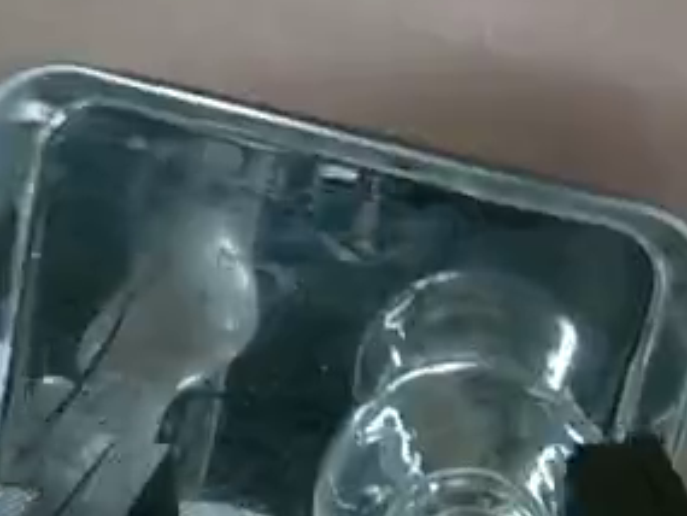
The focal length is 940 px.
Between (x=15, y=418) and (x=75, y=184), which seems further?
(x=15, y=418)

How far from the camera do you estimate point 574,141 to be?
0.832 ft

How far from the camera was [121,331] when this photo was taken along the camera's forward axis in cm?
28.6

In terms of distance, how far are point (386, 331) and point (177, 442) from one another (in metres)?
0.073

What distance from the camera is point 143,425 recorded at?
29.3 centimetres

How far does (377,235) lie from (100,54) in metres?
0.093

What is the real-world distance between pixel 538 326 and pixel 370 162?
0.068 meters

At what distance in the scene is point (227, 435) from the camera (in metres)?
0.290

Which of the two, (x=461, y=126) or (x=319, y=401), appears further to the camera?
(x=319, y=401)

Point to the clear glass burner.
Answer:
(454,444)

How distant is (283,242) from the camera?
27.2 centimetres

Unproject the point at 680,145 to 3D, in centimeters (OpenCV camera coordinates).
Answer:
(9.4, -3.1, 25.0)

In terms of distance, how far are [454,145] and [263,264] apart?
0.065 metres

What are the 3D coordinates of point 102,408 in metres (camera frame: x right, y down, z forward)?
(-0.071, 0.044, 0.293)

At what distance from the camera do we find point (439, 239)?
0.872 ft

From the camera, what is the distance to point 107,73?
0.843ft

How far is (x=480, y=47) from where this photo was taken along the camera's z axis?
25.1cm
